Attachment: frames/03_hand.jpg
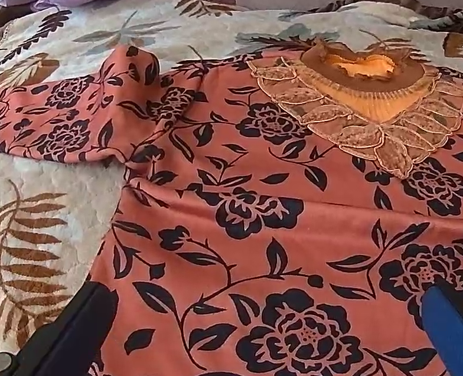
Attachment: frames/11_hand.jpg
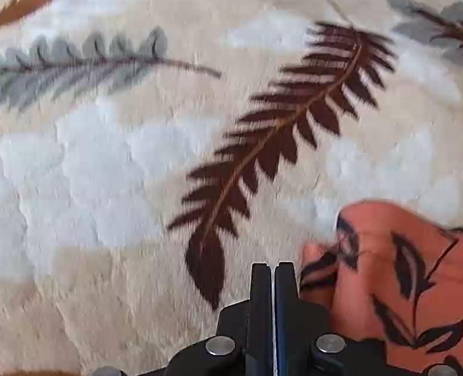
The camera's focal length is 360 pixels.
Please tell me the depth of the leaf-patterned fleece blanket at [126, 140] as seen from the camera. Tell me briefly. Somewhere near 16.8 centimeters.
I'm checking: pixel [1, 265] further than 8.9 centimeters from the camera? Yes
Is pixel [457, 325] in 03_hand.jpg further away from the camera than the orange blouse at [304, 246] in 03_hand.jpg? No
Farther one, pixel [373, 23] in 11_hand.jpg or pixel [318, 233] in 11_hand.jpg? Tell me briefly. Farther: pixel [373, 23] in 11_hand.jpg
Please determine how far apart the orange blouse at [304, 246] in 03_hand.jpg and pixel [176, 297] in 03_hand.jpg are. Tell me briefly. Looks like 9.7 centimeters.
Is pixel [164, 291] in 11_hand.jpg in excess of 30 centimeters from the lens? No
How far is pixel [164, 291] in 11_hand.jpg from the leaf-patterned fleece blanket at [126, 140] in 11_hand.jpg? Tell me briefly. About 7.5 centimeters.
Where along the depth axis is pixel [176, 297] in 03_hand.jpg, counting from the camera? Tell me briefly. 23.0 centimeters.
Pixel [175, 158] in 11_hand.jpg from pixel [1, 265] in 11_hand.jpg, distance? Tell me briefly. Around 9.3 centimeters.
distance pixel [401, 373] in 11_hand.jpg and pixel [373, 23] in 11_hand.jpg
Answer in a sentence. I get 25.5 centimeters.
